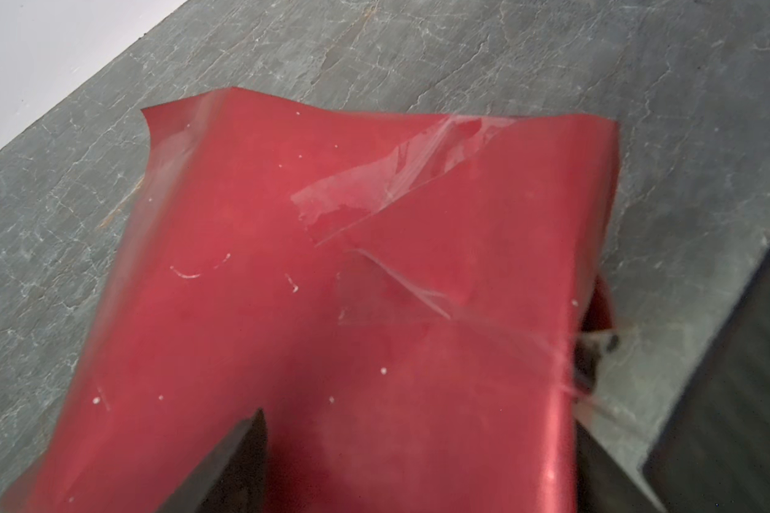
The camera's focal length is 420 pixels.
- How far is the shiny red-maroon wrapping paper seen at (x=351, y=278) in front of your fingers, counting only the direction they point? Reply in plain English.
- Moving straight along its axis, the tool tip reaches the level of the shiny red-maroon wrapping paper after 2.9cm.
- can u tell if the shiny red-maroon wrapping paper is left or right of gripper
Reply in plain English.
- In the photo, the shiny red-maroon wrapping paper is found to the left of the gripper.
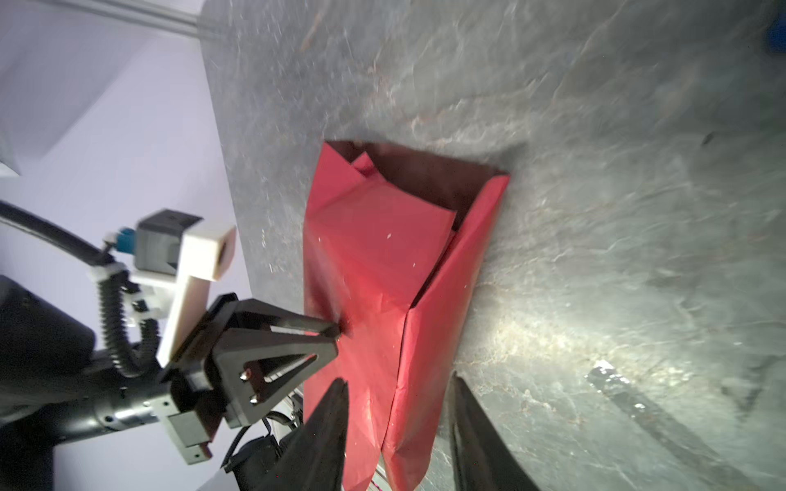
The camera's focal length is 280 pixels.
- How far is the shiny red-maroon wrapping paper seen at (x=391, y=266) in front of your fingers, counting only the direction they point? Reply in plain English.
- Moving straight along its axis, the tool tip reaches the level of the shiny red-maroon wrapping paper after 8.5cm.
